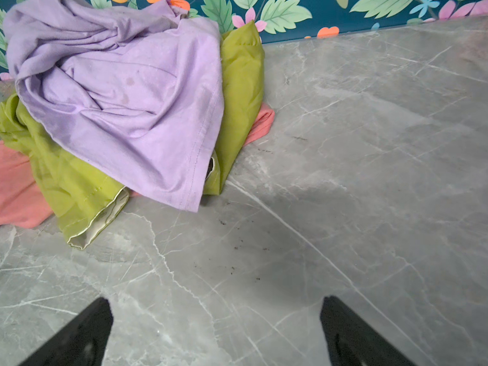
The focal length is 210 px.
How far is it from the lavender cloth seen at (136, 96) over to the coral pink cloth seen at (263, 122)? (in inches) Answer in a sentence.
In the real scene, the lavender cloth seen at (136, 96) and the coral pink cloth seen at (263, 122) are separated by 6.0 inches, point to point.
